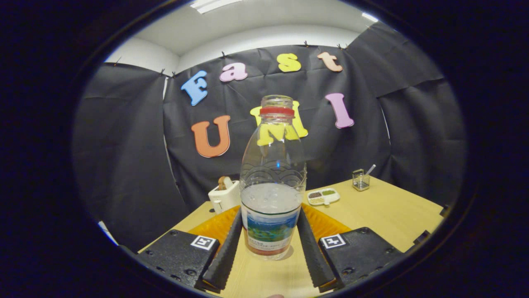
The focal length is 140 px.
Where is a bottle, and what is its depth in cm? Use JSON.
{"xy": [272, 183], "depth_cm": 9.8}
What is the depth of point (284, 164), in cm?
9.8
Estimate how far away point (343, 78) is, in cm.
79.4
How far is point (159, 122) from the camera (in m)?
0.780
